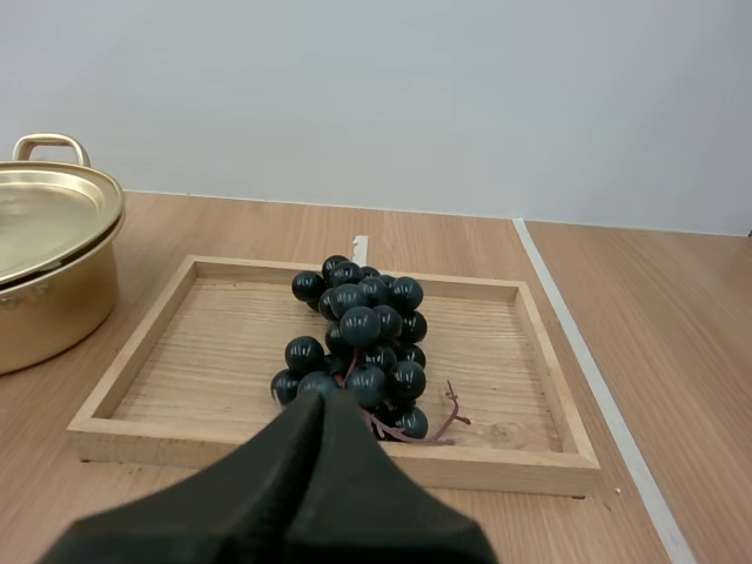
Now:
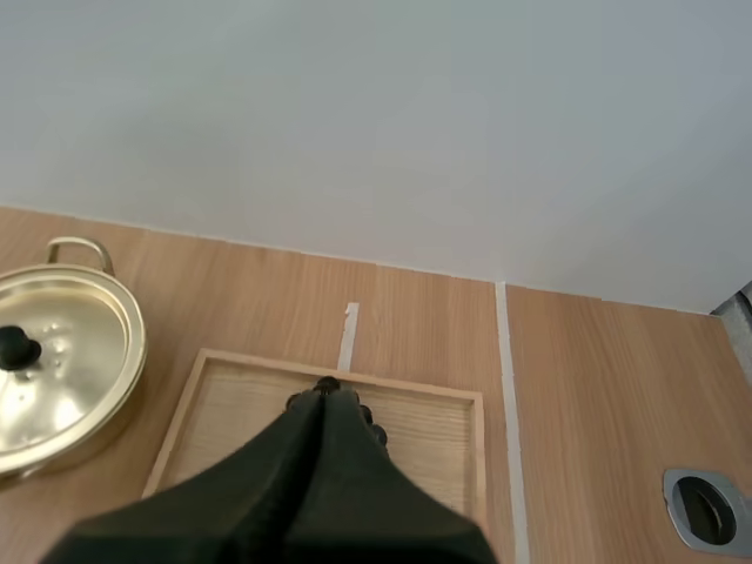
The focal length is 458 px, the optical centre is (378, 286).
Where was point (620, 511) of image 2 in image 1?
[734, 395]
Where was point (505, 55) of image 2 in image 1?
out of view
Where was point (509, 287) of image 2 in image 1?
[528, 222]
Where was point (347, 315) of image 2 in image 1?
[355, 244]
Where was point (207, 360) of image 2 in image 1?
[195, 265]
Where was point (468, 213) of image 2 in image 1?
[474, 123]
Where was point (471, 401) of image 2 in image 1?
[515, 290]
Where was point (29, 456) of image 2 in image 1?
out of view
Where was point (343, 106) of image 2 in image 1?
out of view
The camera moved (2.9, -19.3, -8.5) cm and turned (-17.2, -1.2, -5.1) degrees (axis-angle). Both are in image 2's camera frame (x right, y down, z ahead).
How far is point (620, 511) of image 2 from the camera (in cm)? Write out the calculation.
In image 1: (734, 395)
Lens distortion: small
With the camera's turn undone = (734, 395) rotated by (17.2, 1.2, 5.1) degrees = (732, 287)
Shift in y = 287 - 511 = -224 px
Pixels from centre = 287 - 286 = 1 px
Depth = (focal length * move down - pixels from centre * move ahead) / shift = (458 * (-19.3) - 1 * (-8.5)) / (-224) = (-8839.4 - (-8.5)) / (-224) = -8830.9 / (-224) = 39.4 cm
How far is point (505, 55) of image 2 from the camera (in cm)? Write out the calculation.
In image 1: out of view, so can't triangulate
Estimated depth ~ 32.5 cm
